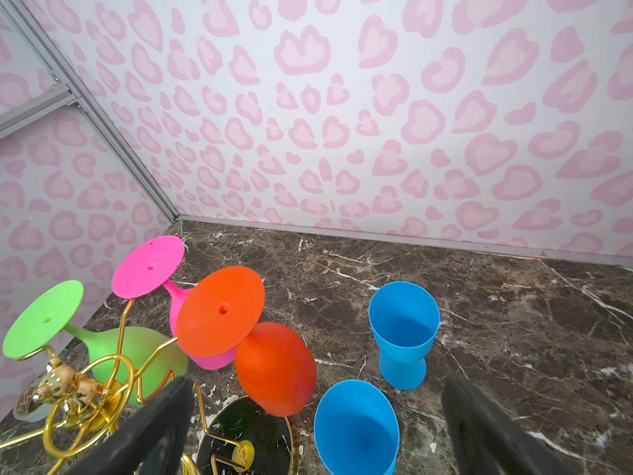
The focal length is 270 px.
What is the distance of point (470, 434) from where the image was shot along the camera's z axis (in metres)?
0.078

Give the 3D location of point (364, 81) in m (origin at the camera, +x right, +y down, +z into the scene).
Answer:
(0.080, -0.241, 0.439)

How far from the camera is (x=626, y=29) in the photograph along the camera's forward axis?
304 millimetres

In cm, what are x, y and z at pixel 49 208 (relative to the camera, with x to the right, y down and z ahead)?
(-64.7, -6.5, 64.0)

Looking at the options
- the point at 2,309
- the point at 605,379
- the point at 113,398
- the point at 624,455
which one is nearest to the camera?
the point at 113,398

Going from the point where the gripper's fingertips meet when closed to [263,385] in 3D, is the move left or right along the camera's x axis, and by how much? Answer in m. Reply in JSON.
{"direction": "left", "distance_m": 0.049}

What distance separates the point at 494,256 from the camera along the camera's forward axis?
0.528 metres

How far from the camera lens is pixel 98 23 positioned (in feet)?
1.725

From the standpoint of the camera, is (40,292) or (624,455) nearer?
(624,455)

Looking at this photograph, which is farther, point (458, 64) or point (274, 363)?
point (458, 64)

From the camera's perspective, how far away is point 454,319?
1.534ft

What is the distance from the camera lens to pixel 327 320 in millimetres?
522

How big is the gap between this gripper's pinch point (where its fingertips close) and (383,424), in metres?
0.275

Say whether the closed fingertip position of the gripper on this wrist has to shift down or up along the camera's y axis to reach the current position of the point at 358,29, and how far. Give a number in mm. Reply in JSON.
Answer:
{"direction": "up", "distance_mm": 339}

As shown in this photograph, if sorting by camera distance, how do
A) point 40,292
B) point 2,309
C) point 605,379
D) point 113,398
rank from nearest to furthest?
point 113,398, point 605,379, point 2,309, point 40,292

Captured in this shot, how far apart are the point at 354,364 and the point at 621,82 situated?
0.516 metres

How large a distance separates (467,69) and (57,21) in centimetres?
79.9

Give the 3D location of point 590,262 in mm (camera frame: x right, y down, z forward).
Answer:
(508, 44, 492)

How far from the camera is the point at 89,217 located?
0.717 m

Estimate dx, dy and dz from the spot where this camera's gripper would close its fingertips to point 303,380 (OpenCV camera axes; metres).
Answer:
(-0.012, 0.089, 0.184)

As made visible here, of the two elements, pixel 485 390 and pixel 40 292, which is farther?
pixel 40 292

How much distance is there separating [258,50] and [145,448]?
1.752 feet

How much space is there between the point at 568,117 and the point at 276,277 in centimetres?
56.8

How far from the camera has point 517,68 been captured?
36.1cm

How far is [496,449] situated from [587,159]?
20.56 inches

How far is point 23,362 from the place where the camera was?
0.619 metres

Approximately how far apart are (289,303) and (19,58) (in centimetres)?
76.0
